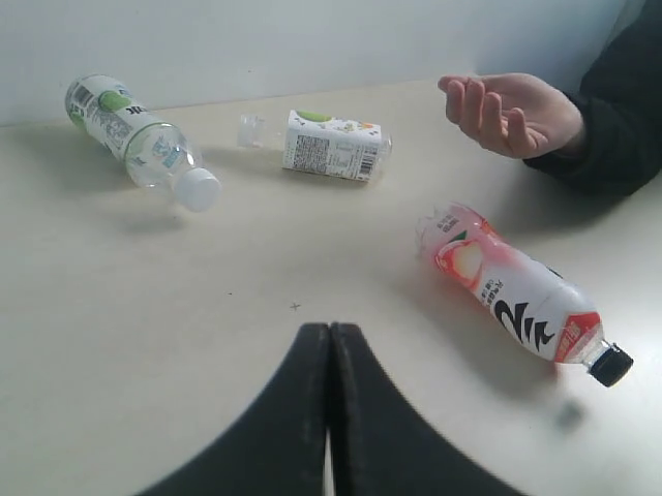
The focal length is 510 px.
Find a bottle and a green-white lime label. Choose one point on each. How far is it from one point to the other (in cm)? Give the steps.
Bottle: pixel (161, 160), depth ≈ 49.6 cm
Green-white lime label: pixel (101, 107), depth ≈ 53.3 cm
Gap in the image plane ≈ 9.4 cm
Depth gap = 53.3 - 49.6 = 3.7 cm
Straight-line distance = √(gap in the image plane² + depth gap²) = √(9.4² + 3.7²) = 10.1 cm
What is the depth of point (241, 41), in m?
0.696
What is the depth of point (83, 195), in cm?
50.2
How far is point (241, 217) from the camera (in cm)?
51.9
